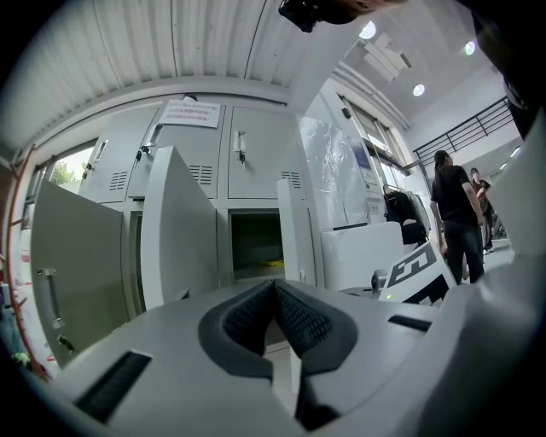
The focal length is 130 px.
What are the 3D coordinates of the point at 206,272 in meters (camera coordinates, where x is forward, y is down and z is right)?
(0.197, 0.097, -0.113)

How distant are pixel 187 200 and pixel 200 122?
413mm

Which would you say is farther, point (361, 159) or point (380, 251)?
point (361, 159)

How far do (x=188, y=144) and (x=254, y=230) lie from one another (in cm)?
49.2

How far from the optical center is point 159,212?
0.103m

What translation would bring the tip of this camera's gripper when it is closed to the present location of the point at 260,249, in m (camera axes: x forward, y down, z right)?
(0.571, 0.126, -0.069)

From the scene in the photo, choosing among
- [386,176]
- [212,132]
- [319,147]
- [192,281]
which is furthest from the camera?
[386,176]

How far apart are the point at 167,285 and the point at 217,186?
0.307m

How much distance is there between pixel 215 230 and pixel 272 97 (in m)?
1.591

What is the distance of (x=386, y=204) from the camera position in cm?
138.1

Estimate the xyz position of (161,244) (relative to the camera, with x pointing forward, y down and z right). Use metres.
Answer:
(0.103, 0.028, -0.108)

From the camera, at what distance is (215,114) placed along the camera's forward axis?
15.83 inches

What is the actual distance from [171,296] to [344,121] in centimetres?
243.6

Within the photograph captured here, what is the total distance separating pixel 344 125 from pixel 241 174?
202.9cm

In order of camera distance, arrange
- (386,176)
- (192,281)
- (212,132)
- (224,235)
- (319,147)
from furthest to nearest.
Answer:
(386,176) → (319,147) → (212,132) → (224,235) → (192,281)

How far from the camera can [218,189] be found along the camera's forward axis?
357 mm

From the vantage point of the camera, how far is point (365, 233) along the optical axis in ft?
1.413

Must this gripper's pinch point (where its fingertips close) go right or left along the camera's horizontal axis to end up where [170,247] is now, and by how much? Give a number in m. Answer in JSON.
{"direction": "left", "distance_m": 0.102}

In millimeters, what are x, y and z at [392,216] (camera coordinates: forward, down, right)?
(1317, 0, 1566)

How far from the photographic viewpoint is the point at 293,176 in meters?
0.447

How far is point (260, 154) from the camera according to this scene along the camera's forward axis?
425 millimetres

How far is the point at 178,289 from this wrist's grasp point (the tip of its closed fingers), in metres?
0.116

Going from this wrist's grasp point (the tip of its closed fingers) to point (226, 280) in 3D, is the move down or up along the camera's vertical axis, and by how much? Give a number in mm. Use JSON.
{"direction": "down", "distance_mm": 118}

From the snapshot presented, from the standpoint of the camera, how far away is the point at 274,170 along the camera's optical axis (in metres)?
0.427

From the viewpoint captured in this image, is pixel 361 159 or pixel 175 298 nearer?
pixel 175 298

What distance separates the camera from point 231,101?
1.043 meters

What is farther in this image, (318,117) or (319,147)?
(318,117)
